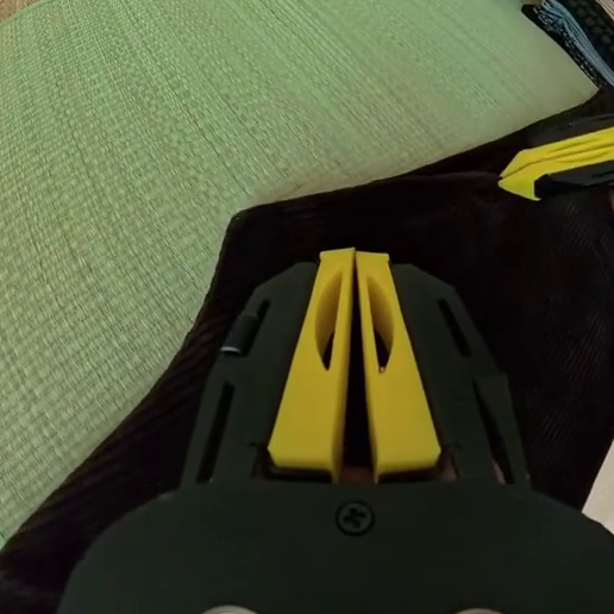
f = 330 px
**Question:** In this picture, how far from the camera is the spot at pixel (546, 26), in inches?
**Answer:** 20.6 inches.

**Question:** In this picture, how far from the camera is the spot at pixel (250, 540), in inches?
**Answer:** 2.0 inches.

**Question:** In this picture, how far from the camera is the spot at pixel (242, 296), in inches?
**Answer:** 8.0 inches.

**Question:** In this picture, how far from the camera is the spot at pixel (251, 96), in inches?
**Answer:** 11.4 inches.

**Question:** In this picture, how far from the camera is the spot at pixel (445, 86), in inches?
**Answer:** 14.2 inches.

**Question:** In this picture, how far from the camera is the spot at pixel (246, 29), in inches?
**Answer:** 12.1 inches.

